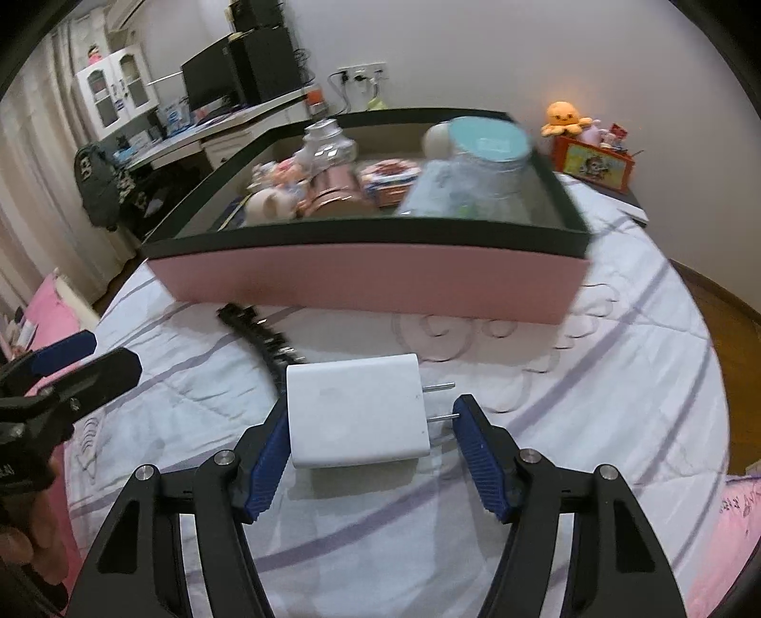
> How wide does the white charger at x=352, y=412 measure?
A: 48 millimeters B: 33 millimeters
A
> What is the distance between the camera and the white charger at x=352, y=412?
A: 183 millimeters B: 646 millimeters C: 98 millimeters D: 344 millimeters
C
